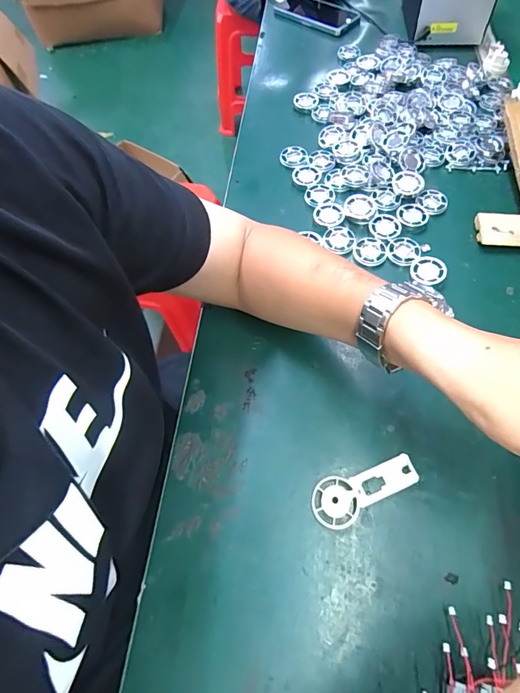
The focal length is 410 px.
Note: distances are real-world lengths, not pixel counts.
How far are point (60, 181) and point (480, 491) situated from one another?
0.402m

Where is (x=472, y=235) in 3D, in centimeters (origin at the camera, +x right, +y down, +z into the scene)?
(26.2, -13.7, 46.2)

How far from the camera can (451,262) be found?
1.477 feet

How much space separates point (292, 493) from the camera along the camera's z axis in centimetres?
37.5

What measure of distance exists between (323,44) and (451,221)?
1.602ft

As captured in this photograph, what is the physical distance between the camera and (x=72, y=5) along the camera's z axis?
188.4cm

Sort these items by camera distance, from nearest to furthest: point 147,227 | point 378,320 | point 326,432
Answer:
point 378,320
point 147,227
point 326,432

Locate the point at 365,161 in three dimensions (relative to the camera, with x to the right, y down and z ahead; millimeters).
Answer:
(147, -257, 523)

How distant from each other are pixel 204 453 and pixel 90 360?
16.5 cm

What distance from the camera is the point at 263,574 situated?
0.354 meters

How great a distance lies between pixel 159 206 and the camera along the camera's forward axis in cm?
30.6

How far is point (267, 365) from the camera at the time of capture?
43.0 cm

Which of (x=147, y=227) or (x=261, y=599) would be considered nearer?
(x=147, y=227)

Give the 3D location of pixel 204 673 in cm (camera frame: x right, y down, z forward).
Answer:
(-3.7, 23.5, 33.3)

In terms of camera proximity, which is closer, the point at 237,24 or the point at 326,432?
the point at 326,432

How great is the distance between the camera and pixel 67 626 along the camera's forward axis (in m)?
0.266

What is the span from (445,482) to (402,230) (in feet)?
0.941

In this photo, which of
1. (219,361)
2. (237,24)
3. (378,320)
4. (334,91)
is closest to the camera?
(378,320)

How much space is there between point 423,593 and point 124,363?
0.289 metres

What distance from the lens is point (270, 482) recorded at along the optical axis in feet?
1.252

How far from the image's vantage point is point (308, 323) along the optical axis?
35.0cm

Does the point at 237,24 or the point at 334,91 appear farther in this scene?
the point at 237,24

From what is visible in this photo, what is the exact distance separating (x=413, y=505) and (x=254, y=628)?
0.157 m
